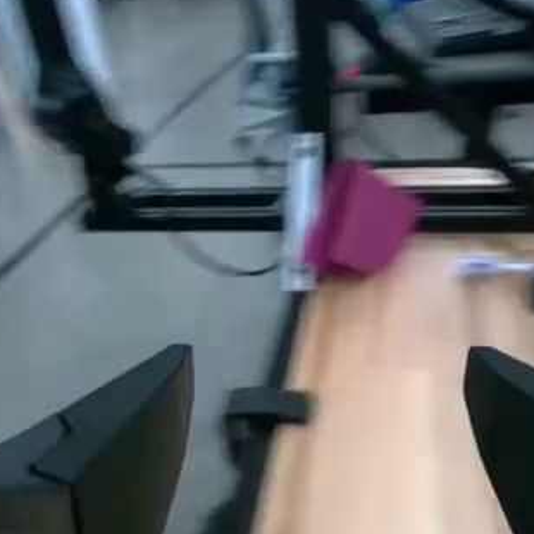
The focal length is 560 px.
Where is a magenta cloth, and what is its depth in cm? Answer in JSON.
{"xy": [367, 219], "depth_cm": 50.1}
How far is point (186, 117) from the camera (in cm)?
356.6
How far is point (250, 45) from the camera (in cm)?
287.3
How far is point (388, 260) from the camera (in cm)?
52.2
